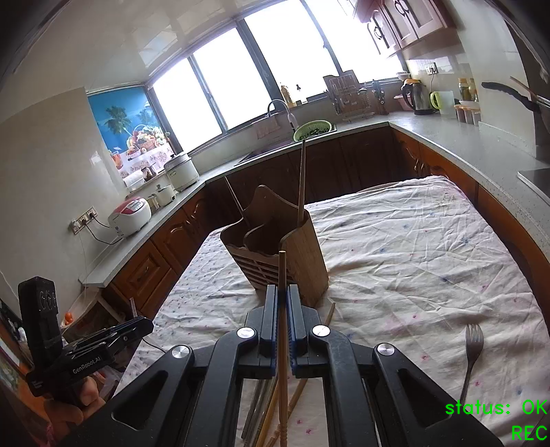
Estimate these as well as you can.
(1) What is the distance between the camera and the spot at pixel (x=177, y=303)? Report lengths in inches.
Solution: 18.5
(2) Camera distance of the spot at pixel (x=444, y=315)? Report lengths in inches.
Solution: 8.0
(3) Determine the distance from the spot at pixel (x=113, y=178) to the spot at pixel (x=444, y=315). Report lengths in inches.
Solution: 80.2
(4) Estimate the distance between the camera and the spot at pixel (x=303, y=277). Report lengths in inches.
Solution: 11.4
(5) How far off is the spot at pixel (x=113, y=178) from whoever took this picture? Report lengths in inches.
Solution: 52.0
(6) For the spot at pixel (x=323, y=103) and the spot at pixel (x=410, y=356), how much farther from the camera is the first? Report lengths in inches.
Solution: 51.6
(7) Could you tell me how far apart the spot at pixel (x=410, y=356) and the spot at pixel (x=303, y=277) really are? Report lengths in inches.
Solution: 7.2
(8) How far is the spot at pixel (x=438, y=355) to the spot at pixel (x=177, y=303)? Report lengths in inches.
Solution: 21.2
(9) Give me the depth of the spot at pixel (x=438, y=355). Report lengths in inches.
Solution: 6.6
